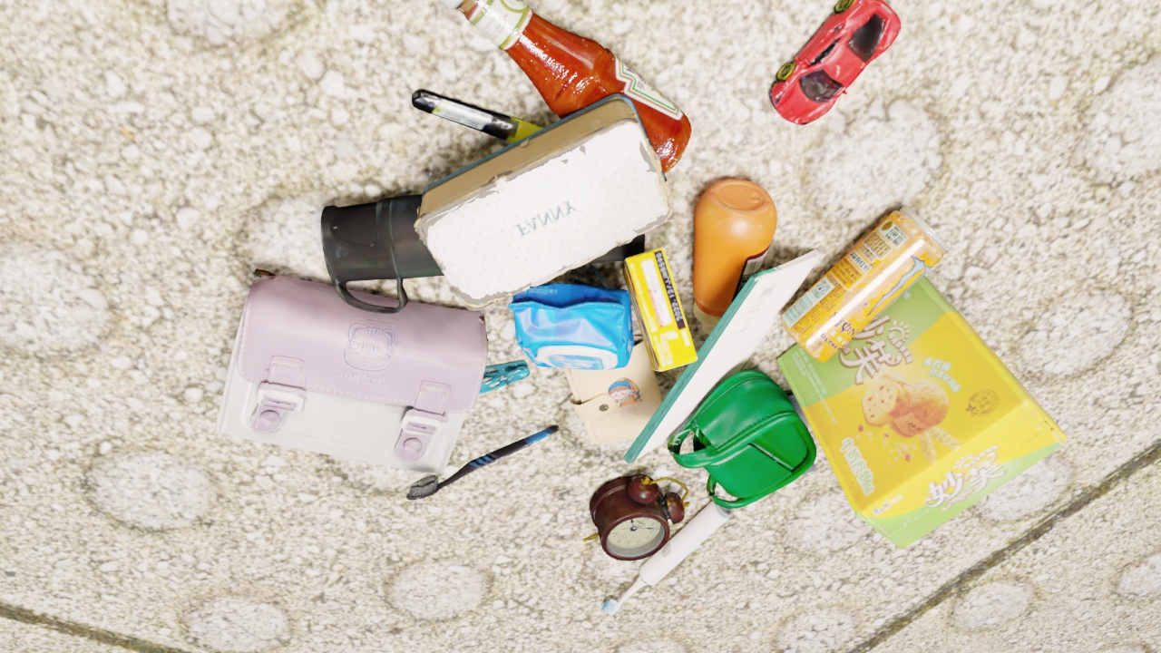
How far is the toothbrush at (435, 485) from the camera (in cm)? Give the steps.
Edges: (407, 494), (557, 430)
Actual size across the view: about 15.0 cm
Apparent size = sqrt((557 - 407)^2 + (494 - 430)^2) = 163 px
Focal length: about 830 px
Distance = focal length * actual size / apparent size = 830 * 15.0 / 163 = 76.4 cm
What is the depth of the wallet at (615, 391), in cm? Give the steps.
Edges: (572, 407), (656, 375)
Actual size across the view: about 8.6 cm
Apparent size = sqrt((656 - 572)^2 + (407 - 375)^2) = 90 px
Distance = focal length * actual size / apparent size = 830 * 8.6 / 90 = 79.3 cm
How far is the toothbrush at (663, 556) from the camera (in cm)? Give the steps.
Edges: (608, 614), (722, 507)
Actual size across the view: about 18.2 cm
Apparent size = sqrt((722 - 608)^2 + (614 - 507)^2) = 156 px
Distance = focal length * actual size / apparent size = 830 * 18.2 / 156 = 96.8 cm
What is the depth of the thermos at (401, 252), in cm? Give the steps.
Edges: (331, 281), (644, 236)
Actual size across the view: about 24.8 cm
Apparent size = sqrt((644 - 331)^2 + (281 - 236)^2) = 316 px
Distance = focal length * actual size / apparent size = 830 * 24.8 / 316 = 65.1 cm
